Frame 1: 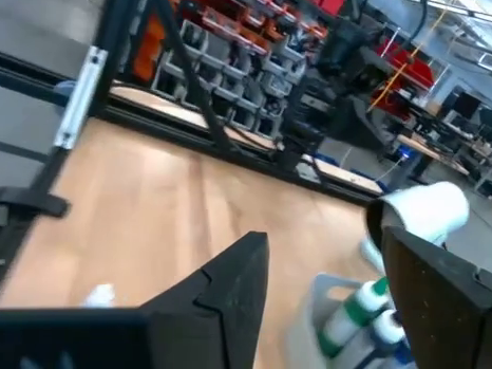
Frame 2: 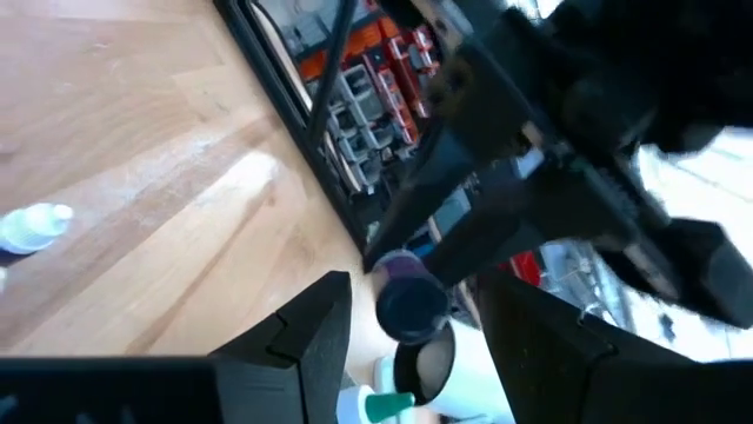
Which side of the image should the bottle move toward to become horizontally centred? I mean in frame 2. Right.
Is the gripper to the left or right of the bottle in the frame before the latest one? Left.
